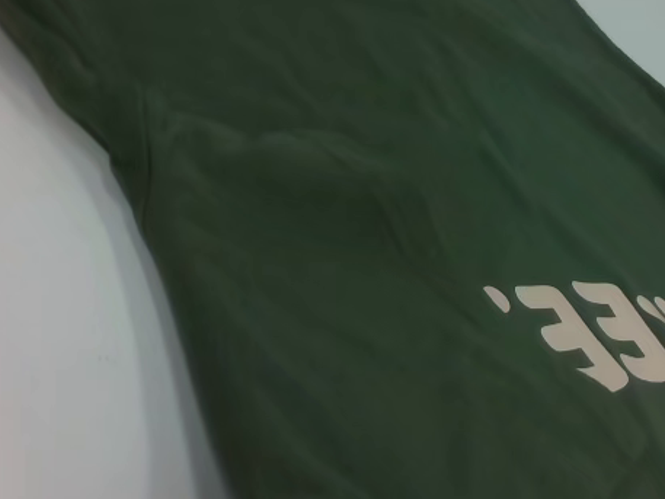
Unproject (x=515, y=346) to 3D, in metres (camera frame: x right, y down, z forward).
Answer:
(0.069, 0.037, 0.331)

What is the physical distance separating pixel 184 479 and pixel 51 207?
0.093 m

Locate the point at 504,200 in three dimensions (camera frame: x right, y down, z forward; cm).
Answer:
(8.0, -2.3, 41.1)

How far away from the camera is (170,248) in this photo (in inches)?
10.75

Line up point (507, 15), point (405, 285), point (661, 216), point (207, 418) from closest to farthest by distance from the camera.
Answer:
point (207, 418)
point (405, 285)
point (661, 216)
point (507, 15)

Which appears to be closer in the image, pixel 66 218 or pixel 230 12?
pixel 66 218

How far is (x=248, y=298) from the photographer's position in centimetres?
27.3

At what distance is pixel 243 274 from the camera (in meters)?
0.279

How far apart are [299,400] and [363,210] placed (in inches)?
4.19

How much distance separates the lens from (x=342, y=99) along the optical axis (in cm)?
39.8

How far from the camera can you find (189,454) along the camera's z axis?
0.230 m

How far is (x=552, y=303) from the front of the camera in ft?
1.204

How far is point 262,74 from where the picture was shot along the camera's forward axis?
0.378 metres

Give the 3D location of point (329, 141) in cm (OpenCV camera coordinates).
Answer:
(-0.1, -4.4, 36.4)

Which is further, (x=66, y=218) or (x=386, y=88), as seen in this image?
(x=386, y=88)

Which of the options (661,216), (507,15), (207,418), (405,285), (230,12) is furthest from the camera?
(507,15)

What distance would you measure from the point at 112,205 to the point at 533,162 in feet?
0.814

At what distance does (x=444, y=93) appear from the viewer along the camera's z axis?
45.9cm

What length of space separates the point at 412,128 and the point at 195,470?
0.752 ft

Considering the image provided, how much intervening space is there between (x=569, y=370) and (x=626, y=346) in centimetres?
4.9

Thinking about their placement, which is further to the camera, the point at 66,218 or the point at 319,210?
the point at 319,210

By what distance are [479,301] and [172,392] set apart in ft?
0.464

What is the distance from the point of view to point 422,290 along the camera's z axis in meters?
0.325
